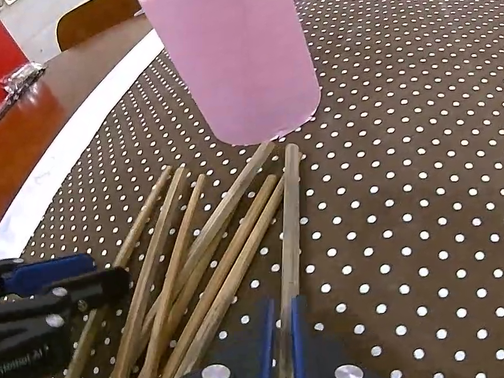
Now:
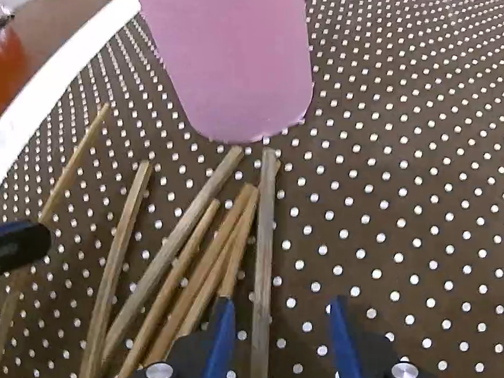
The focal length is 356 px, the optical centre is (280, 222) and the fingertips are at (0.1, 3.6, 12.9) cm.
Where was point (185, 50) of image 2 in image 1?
[198, 64]
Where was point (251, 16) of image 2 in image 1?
[247, 26]
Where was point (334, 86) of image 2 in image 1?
[340, 86]
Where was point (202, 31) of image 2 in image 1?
[208, 44]
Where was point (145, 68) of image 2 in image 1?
[172, 96]
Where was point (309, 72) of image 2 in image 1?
[314, 75]
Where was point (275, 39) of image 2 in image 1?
[272, 44]
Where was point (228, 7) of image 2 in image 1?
[226, 22]
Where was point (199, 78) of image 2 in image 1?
[213, 87]
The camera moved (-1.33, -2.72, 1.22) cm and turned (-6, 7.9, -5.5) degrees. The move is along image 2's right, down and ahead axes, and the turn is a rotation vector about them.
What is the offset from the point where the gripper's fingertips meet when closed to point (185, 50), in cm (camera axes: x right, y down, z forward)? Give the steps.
Match in image 1: (198, 64)
Lens distortion: significant, but it mostly cancels in the depth
Without the rotation = (198, 64) rotated by (6, -7.9, 5.5) degrees = (157, -1)
Shift in y = -1 - 50 = -51 px
Pixels from centre = -1 - 222 = -223 px
Depth = (focal length · move down - pixels from centre · move ahead) / shift = (356 · (-2.72) - (-223) · 1.22) / (-51) = (-968.32 - (-272.06)) / (-51) = -696.26 / (-51) = 13.7 cm
Right of the camera ≈ -4.1 cm
Down from the camera ≈ -7.5 cm
From the fingertips = (right, down, depth) - fingertips = (-4.1, -7.5, 13.7) - (0.1, 3.6, 12.9) = (-4.2, -11.1, 0.8) cm
Would the fingertips close on that exact spot? no
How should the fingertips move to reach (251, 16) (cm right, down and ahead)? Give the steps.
Match in image 1: (247, 26)
Lens distortion: significant, but it mostly cancels in the depth
Without the rotation = (247, 26) rotated by (6, -7.9, 5.5) degrees = (215, -35)
Shift in y = -35 - 16 = -51 px
Pixels from centre = -35 - 222 = -257 px
Depth = (focal length · move down - pixels from centre · move ahead) / shift = (356 · (-2.72) - (-257) · 1.22) / (-51) = (-968.32 - (-313.54)) / (-51) = -654.78 / (-51) = 12.8 cm
Right of the camera ≈ -1.2 cm
Down from the camera ≈ -8.4 cm
From the fingertips = (right, down, depth) - fingertips = (-1.2, -8.4, 12.8) - (0.1, 3.6, 12.9) = (-1.3, -12.0, -0.1) cm
Would the fingertips close on that exact spot? no
